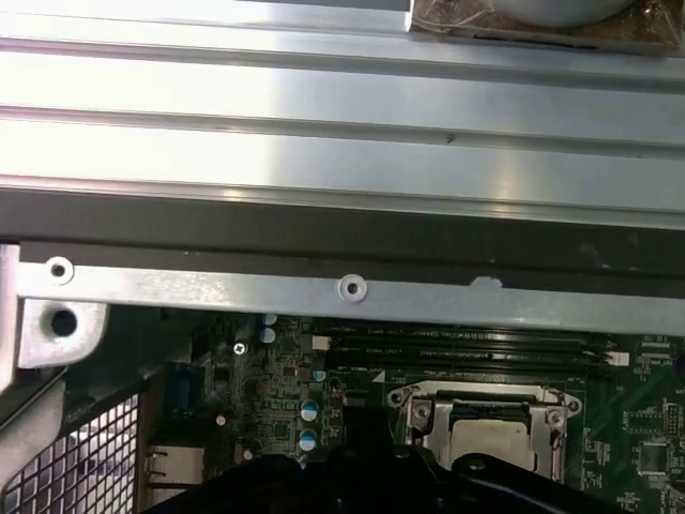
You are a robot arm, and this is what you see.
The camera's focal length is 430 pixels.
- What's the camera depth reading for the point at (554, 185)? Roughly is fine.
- 0.25 m
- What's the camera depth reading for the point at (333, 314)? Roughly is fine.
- 0.07 m
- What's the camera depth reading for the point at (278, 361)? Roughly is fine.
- 0.22 m
